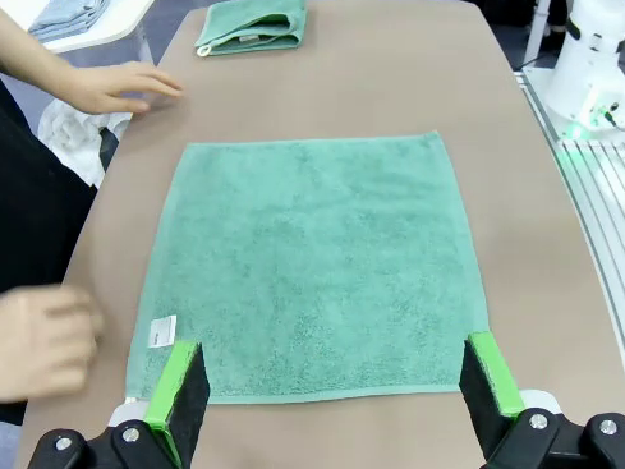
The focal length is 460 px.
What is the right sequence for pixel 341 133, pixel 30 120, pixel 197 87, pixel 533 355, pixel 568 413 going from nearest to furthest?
pixel 568 413 < pixel 533 355 < pixel 341 133 < pixel 197 87 < pixel 30 120

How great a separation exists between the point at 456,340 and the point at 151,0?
3.369ft

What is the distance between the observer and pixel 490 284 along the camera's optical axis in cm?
44.8

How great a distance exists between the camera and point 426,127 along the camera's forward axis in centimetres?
59.9

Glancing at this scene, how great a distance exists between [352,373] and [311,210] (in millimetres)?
194

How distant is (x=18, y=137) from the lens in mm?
443

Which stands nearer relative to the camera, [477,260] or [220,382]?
[220,382]

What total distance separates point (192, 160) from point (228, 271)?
7.27 inches

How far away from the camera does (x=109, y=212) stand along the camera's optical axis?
54.2cm

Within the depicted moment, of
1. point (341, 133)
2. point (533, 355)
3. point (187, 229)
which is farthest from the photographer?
point (341, 133)

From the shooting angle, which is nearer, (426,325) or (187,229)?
(426,325)

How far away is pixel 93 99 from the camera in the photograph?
1.866 feet

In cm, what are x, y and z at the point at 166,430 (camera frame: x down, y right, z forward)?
(4.6, -3.5, 9.9)

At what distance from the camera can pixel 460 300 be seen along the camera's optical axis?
438mm

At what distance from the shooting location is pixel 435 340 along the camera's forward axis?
414 millimetres

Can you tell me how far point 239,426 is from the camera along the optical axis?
0.38 m

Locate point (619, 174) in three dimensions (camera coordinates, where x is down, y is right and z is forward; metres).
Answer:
(-0.107, 0.558, 0.713)

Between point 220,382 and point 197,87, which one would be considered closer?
point 220,382

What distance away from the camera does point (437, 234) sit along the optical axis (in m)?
0.49

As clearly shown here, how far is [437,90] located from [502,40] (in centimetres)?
203.7

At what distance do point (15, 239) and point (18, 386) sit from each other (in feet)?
0.61

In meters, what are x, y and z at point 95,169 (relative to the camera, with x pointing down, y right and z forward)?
(-0.196, -0.670, 1.315)

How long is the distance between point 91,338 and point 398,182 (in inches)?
14.68
